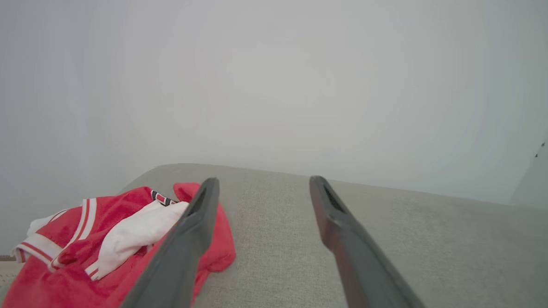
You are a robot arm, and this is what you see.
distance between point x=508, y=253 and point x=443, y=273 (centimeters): 12
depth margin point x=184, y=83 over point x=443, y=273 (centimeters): 31
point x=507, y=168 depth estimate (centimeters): 67
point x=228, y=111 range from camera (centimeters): 61
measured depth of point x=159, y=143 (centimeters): 65
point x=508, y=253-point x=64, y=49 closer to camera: point x=508, y=253
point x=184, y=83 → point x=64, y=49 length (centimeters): 34
